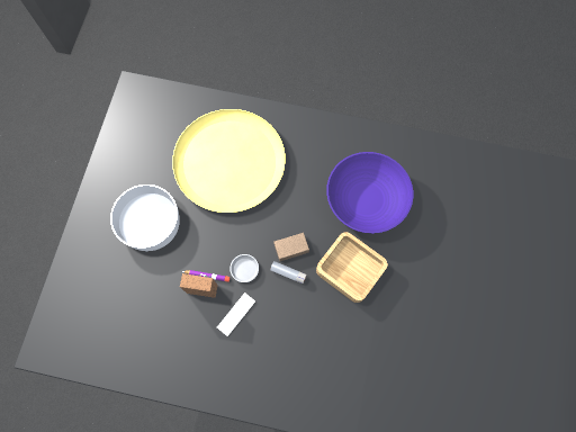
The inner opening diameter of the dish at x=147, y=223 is 117 millimeters.
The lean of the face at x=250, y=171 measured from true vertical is 90 deg.
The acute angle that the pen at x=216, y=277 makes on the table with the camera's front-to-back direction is 81 deg.
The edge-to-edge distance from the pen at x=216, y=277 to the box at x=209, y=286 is 8 millimeters.
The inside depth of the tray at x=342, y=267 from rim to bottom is 23 millimeters.
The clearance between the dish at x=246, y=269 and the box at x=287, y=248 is 40 millimeters.
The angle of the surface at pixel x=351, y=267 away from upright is 90 deg.
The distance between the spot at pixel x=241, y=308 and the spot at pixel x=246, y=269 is 73 millimeters.
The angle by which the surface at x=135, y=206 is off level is 1 deg.
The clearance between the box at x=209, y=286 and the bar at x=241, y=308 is 37 millimeters.
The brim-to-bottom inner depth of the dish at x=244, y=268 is 9 millimeters.
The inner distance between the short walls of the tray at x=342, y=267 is 89 millimeters.
